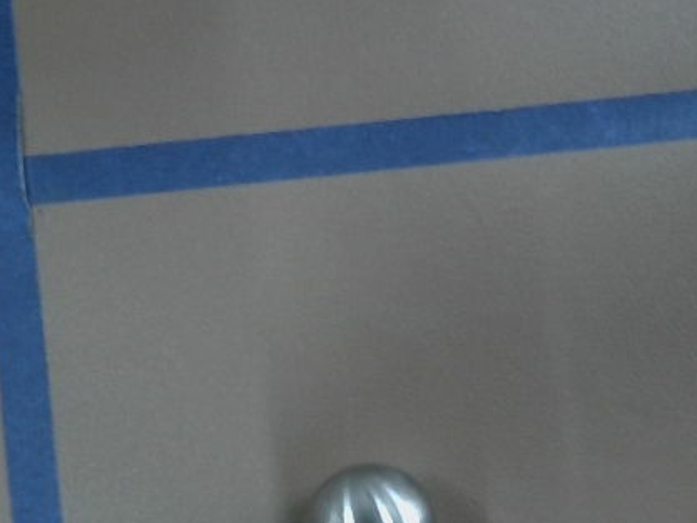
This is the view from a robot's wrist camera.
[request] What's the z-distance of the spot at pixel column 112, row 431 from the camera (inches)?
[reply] 6.1in.
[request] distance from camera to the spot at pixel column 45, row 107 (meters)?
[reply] 0.158m.
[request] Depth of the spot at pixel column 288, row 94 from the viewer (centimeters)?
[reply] 15.6cm.
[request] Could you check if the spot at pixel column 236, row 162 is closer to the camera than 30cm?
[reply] Yes.
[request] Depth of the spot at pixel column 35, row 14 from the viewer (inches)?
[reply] 6.2in.
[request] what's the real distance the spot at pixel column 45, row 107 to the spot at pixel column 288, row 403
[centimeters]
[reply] 7.6cm.
